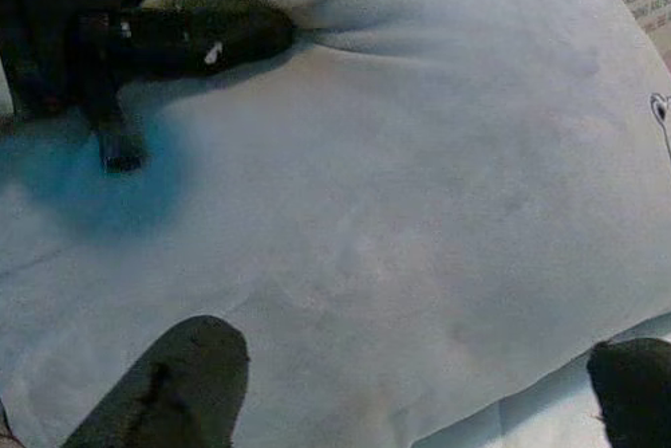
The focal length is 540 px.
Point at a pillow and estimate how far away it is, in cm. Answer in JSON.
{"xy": [429, 203], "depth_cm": 21.9}
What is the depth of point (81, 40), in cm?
19.2
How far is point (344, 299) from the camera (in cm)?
20.6
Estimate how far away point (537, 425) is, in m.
0.298
